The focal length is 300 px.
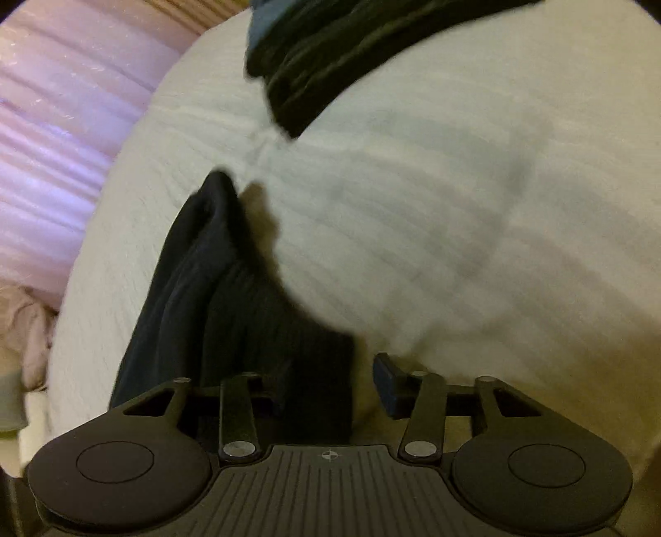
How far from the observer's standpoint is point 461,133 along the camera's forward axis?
0.15m

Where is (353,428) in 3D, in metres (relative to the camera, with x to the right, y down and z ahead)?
(0.013, 0.068, 0.135)

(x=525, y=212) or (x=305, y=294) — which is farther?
(x=305, y=294)

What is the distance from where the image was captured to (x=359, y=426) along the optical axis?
0.441ft

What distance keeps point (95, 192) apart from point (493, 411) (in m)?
1.68

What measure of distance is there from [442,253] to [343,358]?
73 millimetres

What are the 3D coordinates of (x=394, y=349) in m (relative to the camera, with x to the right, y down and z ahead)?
(0.035, 0.033, 0.154)

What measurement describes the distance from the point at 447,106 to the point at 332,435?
0.668 ft

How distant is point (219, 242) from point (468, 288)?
0.519 feet

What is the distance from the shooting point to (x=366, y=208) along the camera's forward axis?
0.609 ft

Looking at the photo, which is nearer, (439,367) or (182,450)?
(182,450)

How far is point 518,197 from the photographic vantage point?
12.9cm

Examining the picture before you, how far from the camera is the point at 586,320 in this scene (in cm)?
9.9

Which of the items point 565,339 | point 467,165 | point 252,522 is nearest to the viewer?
point 252,522

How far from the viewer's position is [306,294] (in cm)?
19.2

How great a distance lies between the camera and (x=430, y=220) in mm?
158

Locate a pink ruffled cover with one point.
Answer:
(54,136)

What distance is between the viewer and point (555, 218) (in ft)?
0.38

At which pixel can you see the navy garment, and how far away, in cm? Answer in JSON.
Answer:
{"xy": [215, 281], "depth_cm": 19.5}
